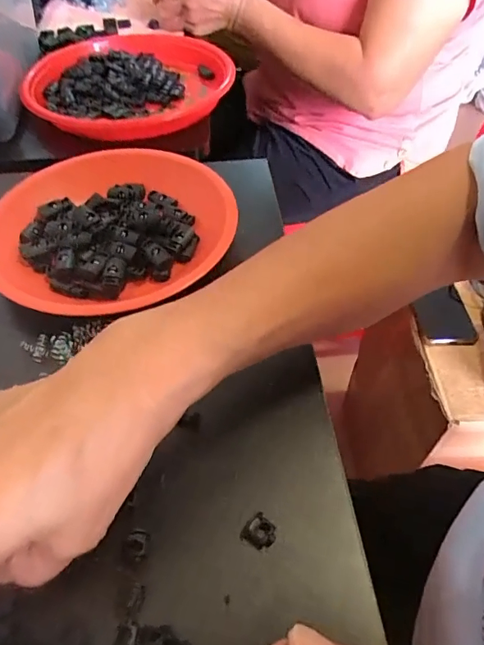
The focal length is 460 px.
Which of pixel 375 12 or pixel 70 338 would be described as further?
pixel 375 12

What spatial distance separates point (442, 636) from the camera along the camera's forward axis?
0.298m

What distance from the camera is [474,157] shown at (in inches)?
9.83

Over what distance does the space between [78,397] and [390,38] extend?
0.635 meters

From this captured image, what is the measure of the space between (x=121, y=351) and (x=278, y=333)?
74 millimetres

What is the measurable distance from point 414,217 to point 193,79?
0.440 m

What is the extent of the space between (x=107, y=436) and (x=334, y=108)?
0.714m

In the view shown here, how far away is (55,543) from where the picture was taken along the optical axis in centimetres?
18.7

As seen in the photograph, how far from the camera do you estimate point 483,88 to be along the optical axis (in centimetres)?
198.8

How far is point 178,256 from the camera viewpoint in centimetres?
35.6

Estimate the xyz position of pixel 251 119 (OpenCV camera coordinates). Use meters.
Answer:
(0.018, -0.393, 0.890)

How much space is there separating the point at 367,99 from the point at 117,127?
0.367 meters

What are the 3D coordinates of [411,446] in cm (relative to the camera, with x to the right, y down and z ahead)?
(23.2, 17.0, 62.7)

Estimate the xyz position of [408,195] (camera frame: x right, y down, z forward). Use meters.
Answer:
(0.091, -0.069, 0.250)

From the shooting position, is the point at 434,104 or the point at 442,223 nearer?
the point at 442,223

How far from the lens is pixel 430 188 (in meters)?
0.250

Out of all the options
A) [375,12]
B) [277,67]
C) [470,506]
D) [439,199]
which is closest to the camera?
[439,199]

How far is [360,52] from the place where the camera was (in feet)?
2.026

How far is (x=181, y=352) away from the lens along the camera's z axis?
0.200m

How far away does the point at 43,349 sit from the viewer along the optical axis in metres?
0.312

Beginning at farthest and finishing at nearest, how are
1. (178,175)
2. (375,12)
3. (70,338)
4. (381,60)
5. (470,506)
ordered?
(381,60), (375,12), (178,175), (470,506), (70,338)

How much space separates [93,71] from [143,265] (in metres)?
0.355

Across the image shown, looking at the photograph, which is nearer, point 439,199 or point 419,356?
point 439,199
